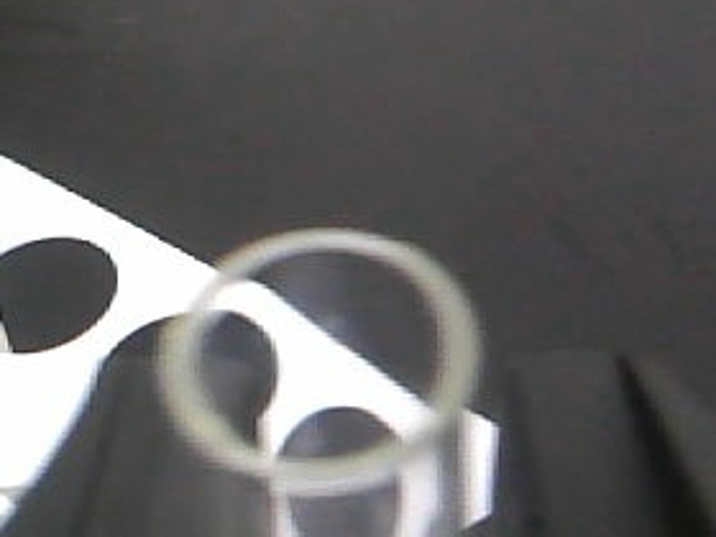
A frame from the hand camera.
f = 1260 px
the spot at pixel column 466, row 111 range from camera ... 0.379 m.
camera range to the spot at pixel column 400, row 305 ... 0.164 m.
Euclidean distance the spot at pixel column 226, row 200 to the spot at pixel column 661, row 525 ... 0.272 m.
